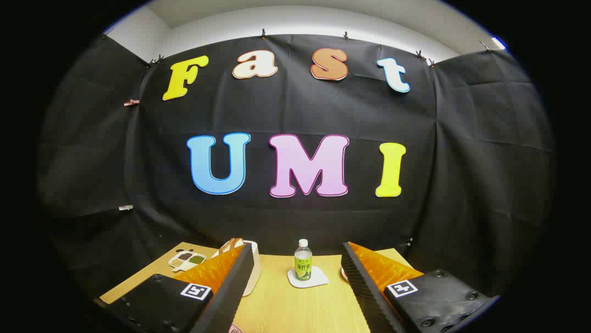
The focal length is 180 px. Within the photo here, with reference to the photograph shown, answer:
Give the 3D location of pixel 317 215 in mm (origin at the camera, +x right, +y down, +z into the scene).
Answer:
(95, 249, 761)

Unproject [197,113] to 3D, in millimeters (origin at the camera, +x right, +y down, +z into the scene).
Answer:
(-466, -295, 737)

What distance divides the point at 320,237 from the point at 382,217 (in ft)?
1.058

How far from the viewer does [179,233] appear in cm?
79.6

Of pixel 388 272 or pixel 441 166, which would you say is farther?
pixel 441 166

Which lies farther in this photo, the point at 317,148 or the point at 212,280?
the point at 317,148

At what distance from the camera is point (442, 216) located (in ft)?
2.222

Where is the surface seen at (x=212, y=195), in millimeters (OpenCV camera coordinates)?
(-386, 147, 763)

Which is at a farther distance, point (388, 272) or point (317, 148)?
point (317, 148)

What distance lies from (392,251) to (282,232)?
535 millimetres

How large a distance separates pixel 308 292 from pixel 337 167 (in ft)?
1.860

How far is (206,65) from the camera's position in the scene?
0.717 metres

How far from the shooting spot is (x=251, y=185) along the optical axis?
755 millimetres

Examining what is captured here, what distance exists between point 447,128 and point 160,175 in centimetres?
155.8

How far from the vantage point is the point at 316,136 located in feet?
2.414

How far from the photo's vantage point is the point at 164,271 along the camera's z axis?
458 mm

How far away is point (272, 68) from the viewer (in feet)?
2.340

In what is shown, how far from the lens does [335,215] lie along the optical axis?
76.0 cm

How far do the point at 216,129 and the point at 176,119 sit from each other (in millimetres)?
262

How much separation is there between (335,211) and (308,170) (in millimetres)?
244

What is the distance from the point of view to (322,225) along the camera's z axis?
764mm
